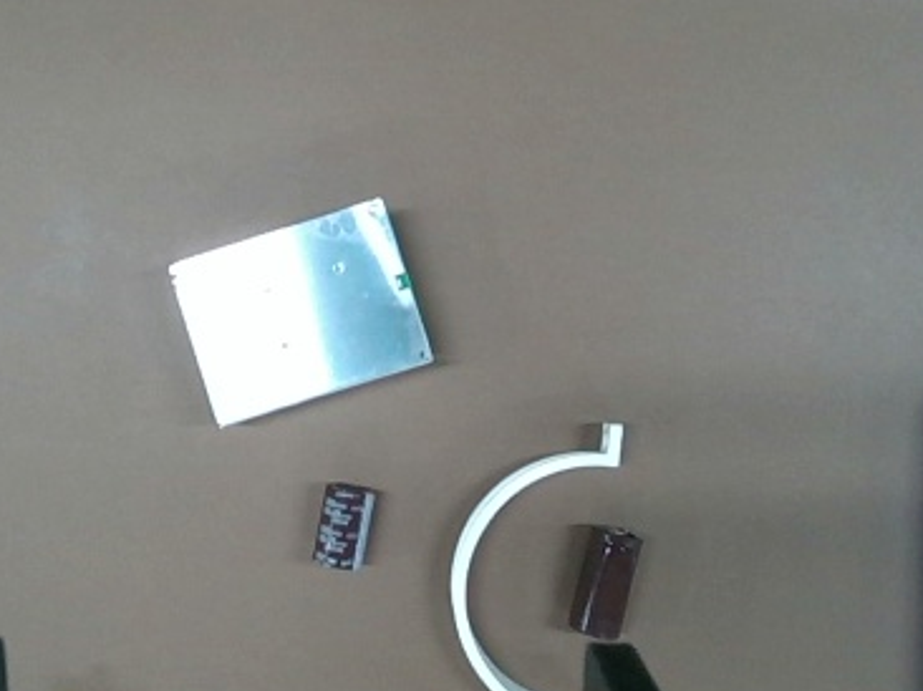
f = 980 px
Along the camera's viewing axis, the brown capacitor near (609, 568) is 57 cm out.
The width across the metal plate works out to 13 cm.
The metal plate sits 56 cm from the camera.
